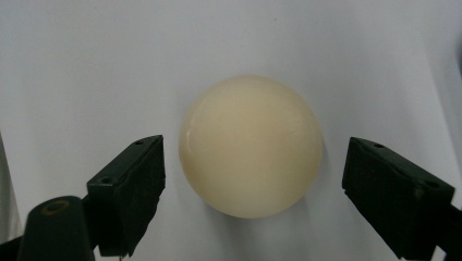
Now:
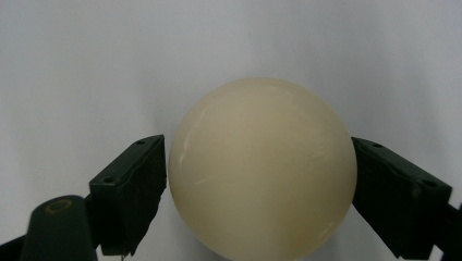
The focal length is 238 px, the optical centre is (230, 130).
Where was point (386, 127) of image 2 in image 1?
[353, 118]
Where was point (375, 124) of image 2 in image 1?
[344, 116]
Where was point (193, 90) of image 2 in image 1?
[197, 89]
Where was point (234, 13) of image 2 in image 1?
[230, 29]
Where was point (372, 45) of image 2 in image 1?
[339, 53]
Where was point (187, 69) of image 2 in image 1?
[192, 72]
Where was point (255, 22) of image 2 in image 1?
[246, 36]
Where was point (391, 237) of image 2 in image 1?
on the gripper
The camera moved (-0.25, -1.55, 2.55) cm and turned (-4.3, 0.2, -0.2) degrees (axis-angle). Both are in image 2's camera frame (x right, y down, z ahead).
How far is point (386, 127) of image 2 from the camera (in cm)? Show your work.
In image 1: (353, 118)
Lens distortion: small
Corrected for the turn = (353, 118) rotated by (4.3, -0.2, 0.2) degrees = (353, 100)
Disparity in x = 353 - 386 = -33 px
Pixels from centre = 353 - 230 = 123 px
Depth = (focal length * move right - pixels from centre * move ahead) / disparity = (238 * (-0.25) - 123 * 2.55) / (-33) = (-59.5 - 313.65) / (-33) = -373.15 / (-33) = 11.3 cm
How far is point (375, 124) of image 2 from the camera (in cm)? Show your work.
In image 1: (344, 116)
Lens distortion: small
Corrected for the turn = (344, 116) rotated by (4.3, -0.2, 0.2) degrees = (344, 98)
Disparity in x = 344 - 375 = -31 px
Pixels from centre = 344 - 230 = 114 px
Depth = (focal length * move right - pixels from centre * move ahead) / disparity = (238 * (-0.25) - 114 * 2.55) / (-31) = (-59.5 - 290.7) / (-31) = -350.2 / (-31) = 11.3 cm
